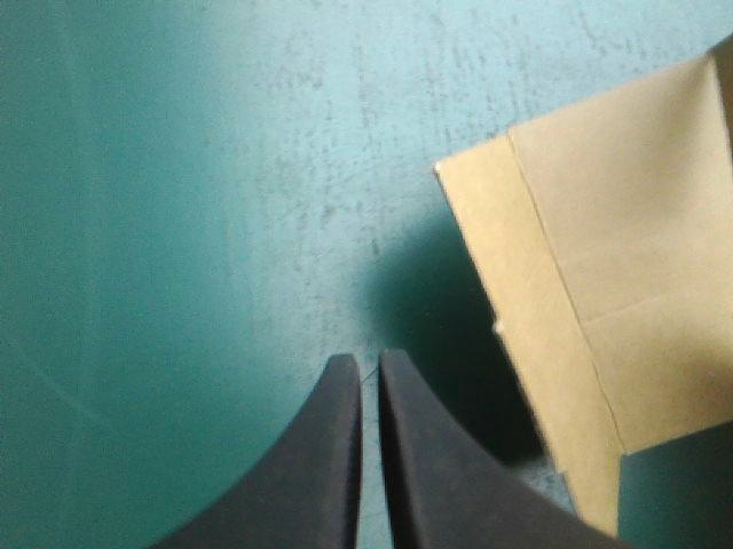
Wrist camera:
The surface at (231,24) sits 0.332 m from the camera.
The surface at (389,466) sits 0.098 m from the camera.
As for the surface at (397,443) and the surface at (190,515), the farther away is the surface at (190,515).
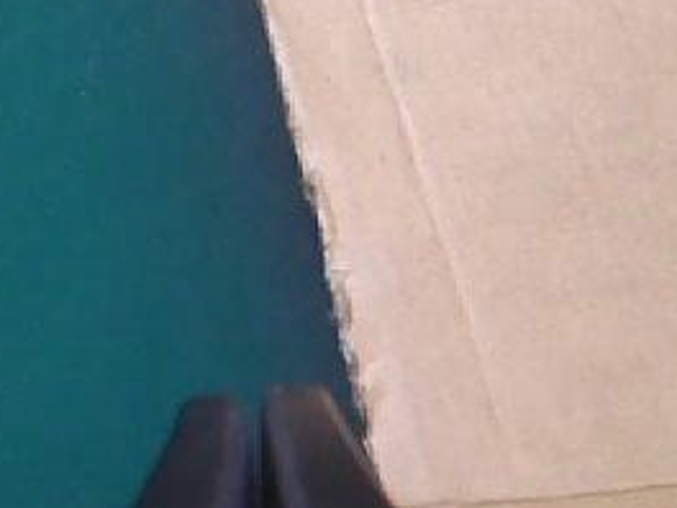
The surface at (568,329) sits 0.244 m from the camera.
The surface at (214,37) sits 0.280 m from the camera.
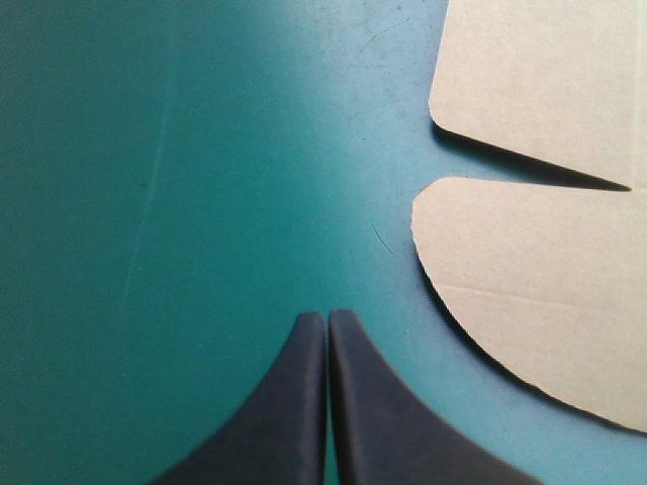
The surface at (339,369) sits 0.090 m from the camera.
The surface at (304,270) sits 0.259 m from the camera.
